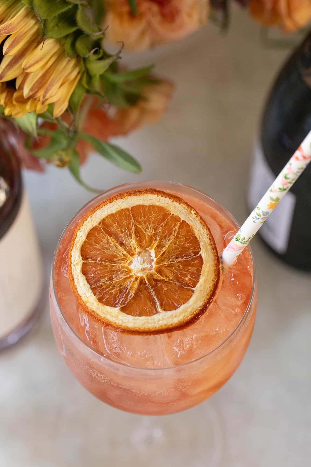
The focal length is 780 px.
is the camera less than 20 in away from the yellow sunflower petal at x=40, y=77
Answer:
yes
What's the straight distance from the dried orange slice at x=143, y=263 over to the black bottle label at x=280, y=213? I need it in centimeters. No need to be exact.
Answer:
14
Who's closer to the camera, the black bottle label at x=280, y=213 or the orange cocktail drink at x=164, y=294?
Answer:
orange cocktail drink
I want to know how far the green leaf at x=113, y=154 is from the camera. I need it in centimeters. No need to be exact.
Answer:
40
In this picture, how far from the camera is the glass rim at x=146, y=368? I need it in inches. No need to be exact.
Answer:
12
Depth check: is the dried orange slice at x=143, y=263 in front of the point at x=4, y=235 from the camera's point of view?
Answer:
yes
